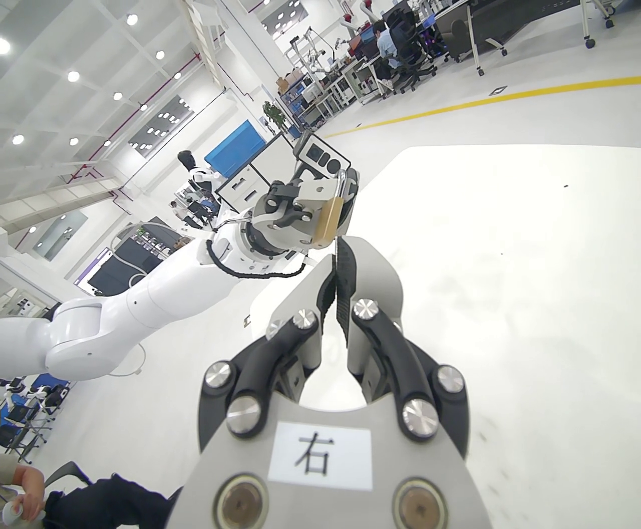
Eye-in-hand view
Q1. I need to know if the lock at pixel (327, 220) is closer than 40 cm to the camera.
A1. Yes

Q2. Kindly provide the distance between the lock at pixel (327, 220) and the surface at (468, 94). (Unit: centimeters) A rough figure will do. Reply in plain English.
A2. Between the lock at pixel (327, 220) and the surface at (468, 94), the distance is 287 cm.

Q3. From this vantage point, how far off is the surface at (468, 94), in centimeters? A rough figure will do. Reply in plain English.
A3. From where the picture was taken, the surface at (468, 94) is about 222 cm away.

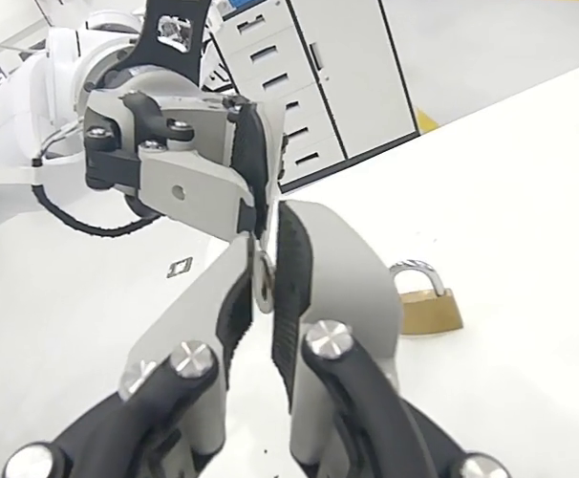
Q4. I need to know if the brass padlock at pixel (429, 313) is closer than 20 cm to the camera.
A4. No

Q5. Kindly provide the distance between the surface at (389, 254) and the surface at (48, 18). (Unit: centimeters) A rough figure will do. Reply in plain English.
A5. Between the surface at (389, 254) and the surface at (48, 18), the distance is 669 cm.

Q6. From this vantage point, how far off is the surface at (494, 140), in centimeters? A rough figure will do. Reply in plain English.
A6. From where the picture was taken, the surface at (494, 140) is about 52 cm away.

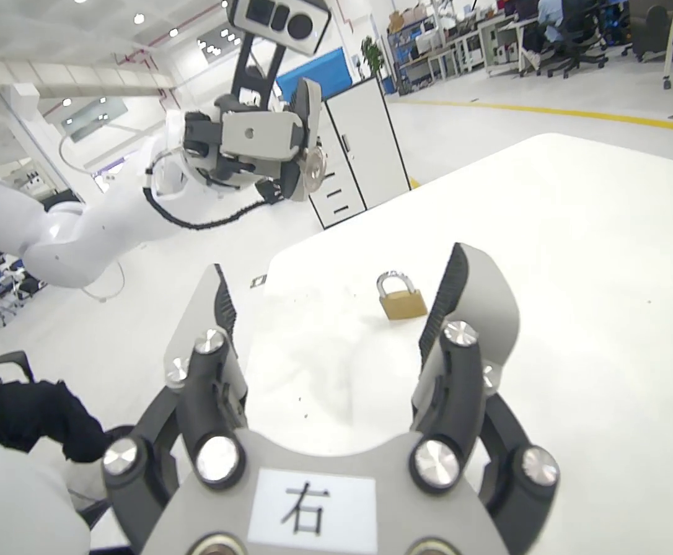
Q7. I need to know if the white drawer cabinet at pixel (361, 151) is closer than 400 cm to the camera.
A7. Yes

Q8. Kindly provide the distance between the white drawer cabinet at pixel (361, 151) and the surface at (333, 391). (Unit: centimeters) A rough figure will do. Reply in plain English.
A8. Between the white drawer cabinet at pixel (361, 151) and the surface at (333, 391), the distance is 166 cm.

Q9. From this vantage point, how far off is the surface at (501, 255), in centimeters? A rough figure will do. Reply in plain English.
A9. From where the picture was taken, the surface at (501, 255) is about 35 cm away.

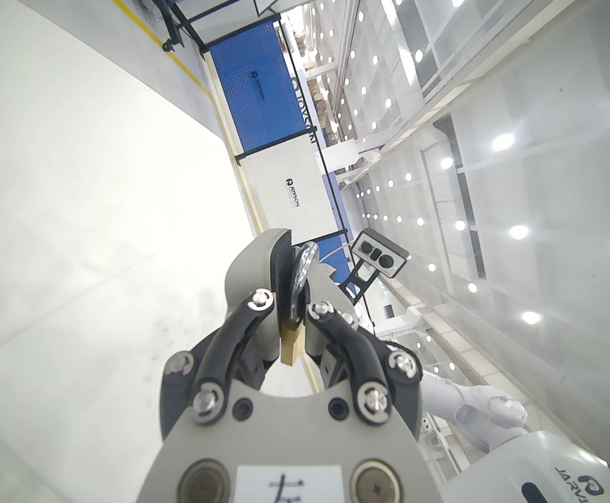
Q10. I need to know if the surface at (428, 173) is closer than 400 cm to the camera.
A10. No

Q11. Kindly provide the distance between the surface at (134, 157) and the surface at (90, 340). (Unit: centimeters) A rough figure will do. Reply in plain English.
A11. Between the surface at (134, 157) and the surface at (90, 340), the distance is 23 cm.

Q12. From this vantage point, how far off is the surface at (134, 157), in centimeters? A rough figure will do. Reply in plain English.
A12. From where the picture was taken, the surface at (134, 157) is about 29 cm away.

